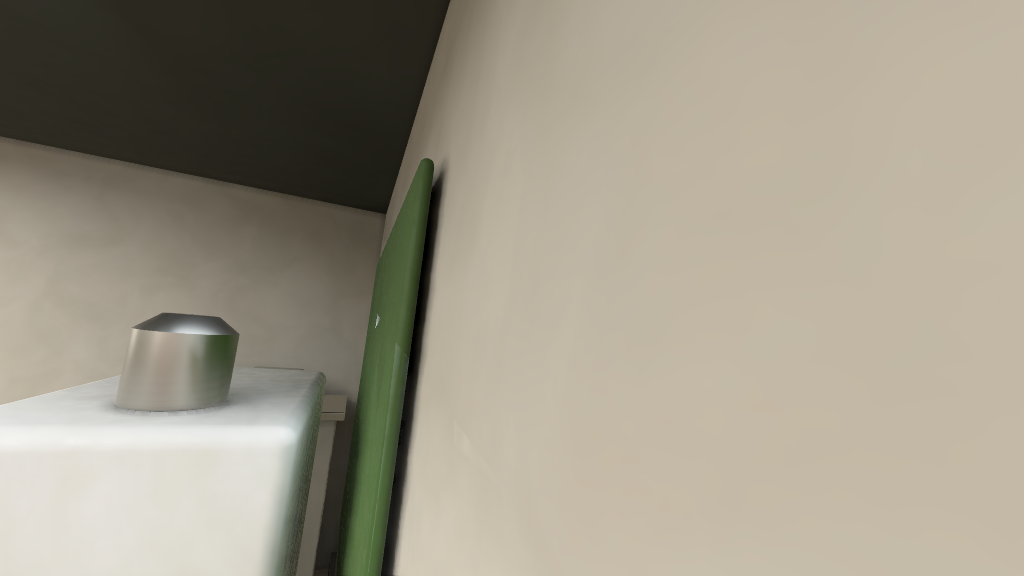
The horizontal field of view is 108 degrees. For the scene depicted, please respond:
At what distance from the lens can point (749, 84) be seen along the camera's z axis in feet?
0.469

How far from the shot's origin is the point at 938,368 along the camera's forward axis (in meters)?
0.087

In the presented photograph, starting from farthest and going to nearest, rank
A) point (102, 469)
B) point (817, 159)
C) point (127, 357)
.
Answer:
1. point (127, 357)
2. point (102, 469)
3. point (817, 159)

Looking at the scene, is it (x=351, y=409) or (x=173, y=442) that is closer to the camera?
(x=173, y=442)

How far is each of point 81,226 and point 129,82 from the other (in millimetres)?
1622

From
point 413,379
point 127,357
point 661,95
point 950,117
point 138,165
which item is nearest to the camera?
point 950,117

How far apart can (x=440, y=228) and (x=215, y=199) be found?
310.3 cm

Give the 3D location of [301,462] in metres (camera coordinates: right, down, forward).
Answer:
(-0.706, 0.585, 1.255)

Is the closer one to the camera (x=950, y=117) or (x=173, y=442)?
(x=950, y=117)

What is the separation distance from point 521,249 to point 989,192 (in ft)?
0.870

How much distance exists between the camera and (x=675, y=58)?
18.3cm

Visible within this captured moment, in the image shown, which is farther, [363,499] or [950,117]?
[363,499]

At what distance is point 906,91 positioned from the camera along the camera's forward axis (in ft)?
0.326

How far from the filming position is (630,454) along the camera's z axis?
17.4cm

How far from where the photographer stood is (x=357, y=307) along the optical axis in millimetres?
3218

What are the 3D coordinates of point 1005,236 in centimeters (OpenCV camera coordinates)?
(10.6, -1.1, 8.0)

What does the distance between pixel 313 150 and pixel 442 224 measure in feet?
6.337

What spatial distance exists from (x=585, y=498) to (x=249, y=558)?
46.71 inches

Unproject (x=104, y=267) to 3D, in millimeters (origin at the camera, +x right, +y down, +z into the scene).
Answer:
(-2841, -143, 2611)

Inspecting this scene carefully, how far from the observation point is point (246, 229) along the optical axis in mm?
2948

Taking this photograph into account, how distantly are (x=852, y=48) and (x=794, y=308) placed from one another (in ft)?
0.261

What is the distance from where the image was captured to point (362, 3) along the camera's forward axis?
1.127m

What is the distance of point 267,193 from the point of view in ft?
9.908
